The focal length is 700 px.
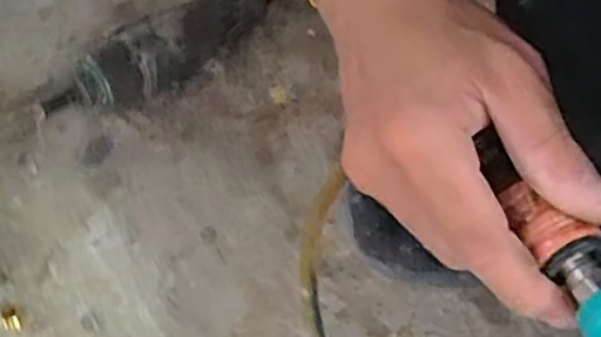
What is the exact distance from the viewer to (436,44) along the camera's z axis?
0.246 meters

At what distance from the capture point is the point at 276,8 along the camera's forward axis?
573mm

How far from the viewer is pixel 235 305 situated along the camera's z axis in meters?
0.449

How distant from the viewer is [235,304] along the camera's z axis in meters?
0.449

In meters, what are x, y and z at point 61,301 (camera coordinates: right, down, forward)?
(-0.150, 0.084, 0.431)

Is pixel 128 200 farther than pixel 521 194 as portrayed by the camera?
Yes

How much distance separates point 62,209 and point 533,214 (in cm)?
32.3

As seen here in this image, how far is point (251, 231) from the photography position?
48.0cm

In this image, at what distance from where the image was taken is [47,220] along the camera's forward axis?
17.91 inches

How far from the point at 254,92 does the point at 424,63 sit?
307mm

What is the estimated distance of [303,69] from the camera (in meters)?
0.556

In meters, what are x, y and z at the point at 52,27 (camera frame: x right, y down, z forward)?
(-0.201, -0.114, 0.541)

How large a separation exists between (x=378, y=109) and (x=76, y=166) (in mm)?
306

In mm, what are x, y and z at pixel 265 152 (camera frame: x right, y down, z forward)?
(-26, -12, 515)

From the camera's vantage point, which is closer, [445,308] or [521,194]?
[521,194]

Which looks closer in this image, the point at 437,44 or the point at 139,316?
the point at 437,44

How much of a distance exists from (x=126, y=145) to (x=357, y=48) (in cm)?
27.6

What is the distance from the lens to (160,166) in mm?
495

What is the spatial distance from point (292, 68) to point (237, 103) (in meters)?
0.056

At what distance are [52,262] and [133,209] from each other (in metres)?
0.064

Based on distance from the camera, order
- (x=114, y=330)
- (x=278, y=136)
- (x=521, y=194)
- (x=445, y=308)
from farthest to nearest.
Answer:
1. (x=278, y=136)
2. (x=445, y=308)
3. (x=114, y=330)
4. (x=521, y=194)

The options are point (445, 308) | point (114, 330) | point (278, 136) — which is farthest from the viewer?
point (278, 136)

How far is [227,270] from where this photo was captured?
46.1 cm
